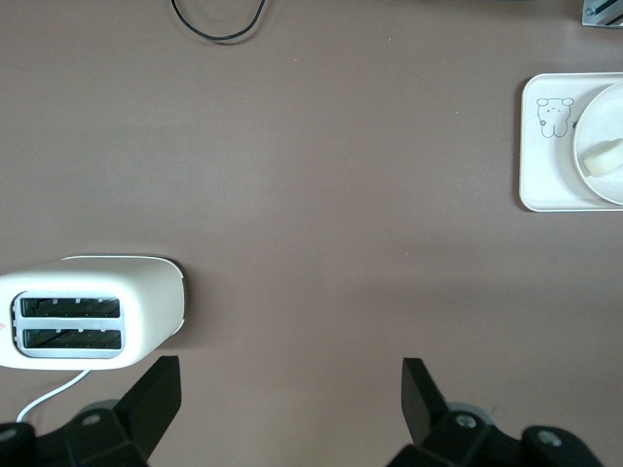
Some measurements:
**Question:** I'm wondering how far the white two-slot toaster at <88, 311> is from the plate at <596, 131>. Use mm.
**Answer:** About 824mm.

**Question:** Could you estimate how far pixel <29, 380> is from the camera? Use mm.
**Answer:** About 650mm.

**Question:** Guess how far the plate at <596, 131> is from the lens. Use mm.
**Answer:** About 613mm.

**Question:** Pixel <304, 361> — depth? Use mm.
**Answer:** About 648mm.

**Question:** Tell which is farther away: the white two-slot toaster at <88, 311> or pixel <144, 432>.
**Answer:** The white two-slot toaster at <88, 311>.

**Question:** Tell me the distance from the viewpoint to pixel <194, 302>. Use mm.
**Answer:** About 641mm.

